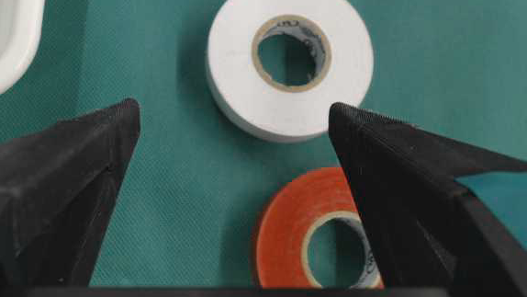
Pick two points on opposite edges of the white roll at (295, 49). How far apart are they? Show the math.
Physical size ≈ 7.8 cm
Edge pixels: (222, 109), (350, 5)
Size in the image = √((350 − 222)² + (109 − 5)²) = 165 px
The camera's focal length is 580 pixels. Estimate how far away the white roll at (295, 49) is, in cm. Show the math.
Depth = focal length × physical size ÷ size in the image = 580 × 7.8 ÷ 165 = 27.4 cm
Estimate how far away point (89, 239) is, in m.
0.132
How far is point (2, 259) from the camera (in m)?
0.092
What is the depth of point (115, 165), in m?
0.147
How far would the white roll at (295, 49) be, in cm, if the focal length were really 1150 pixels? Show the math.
Depth = focal length × physical size ÷ size in the image = 1150 × 7.8 ÷ 165 = 54.4 cm
